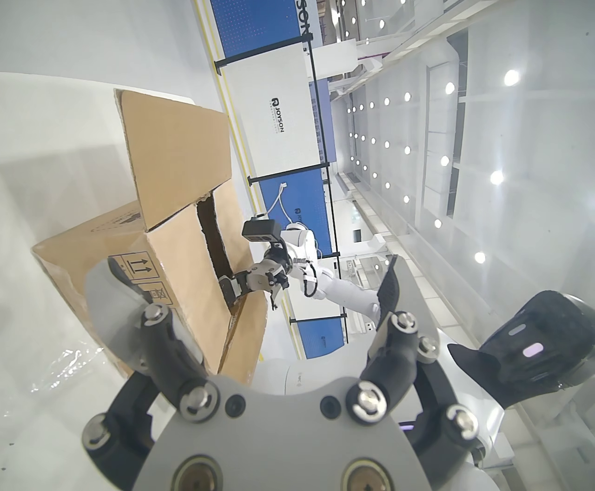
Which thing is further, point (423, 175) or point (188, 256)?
point (423, 175)

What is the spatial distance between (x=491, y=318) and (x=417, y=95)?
203.12 inches

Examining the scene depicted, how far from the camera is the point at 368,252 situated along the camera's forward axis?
6493 millimetres

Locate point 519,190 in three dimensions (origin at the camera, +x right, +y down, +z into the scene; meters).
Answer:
(3.722, -0.936, 3.256)

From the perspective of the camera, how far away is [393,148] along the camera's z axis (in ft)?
20.851

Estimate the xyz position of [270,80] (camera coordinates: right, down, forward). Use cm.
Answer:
(-15.7, -197.3, 253.3)

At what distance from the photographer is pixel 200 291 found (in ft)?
0.989

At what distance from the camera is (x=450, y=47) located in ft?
12.583

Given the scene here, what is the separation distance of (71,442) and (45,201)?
30.2 cm

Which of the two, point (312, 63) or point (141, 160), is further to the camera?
point (312, 63)

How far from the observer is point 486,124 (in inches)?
139.28

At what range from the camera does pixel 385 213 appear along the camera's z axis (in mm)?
7026

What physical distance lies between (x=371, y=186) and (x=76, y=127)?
7941mm

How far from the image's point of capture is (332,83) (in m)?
5.734

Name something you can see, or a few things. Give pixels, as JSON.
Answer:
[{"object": "clear film scrap", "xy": [65, 367]}]

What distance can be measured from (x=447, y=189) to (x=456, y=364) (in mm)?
5759

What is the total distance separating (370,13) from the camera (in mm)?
4704

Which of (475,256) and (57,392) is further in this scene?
(475,256)
